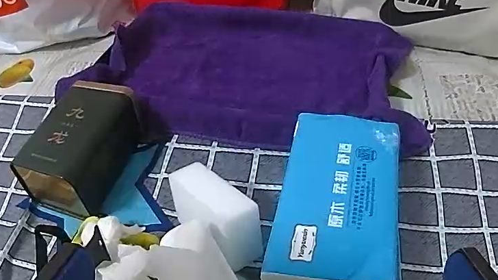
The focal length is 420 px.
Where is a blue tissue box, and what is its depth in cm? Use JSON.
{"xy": [333, 244], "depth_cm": 26.5}
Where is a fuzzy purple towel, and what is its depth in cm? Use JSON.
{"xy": [215, 72], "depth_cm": 50.1}
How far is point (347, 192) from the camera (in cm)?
29.4
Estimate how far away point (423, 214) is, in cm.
34.1
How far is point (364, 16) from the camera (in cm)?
52.2
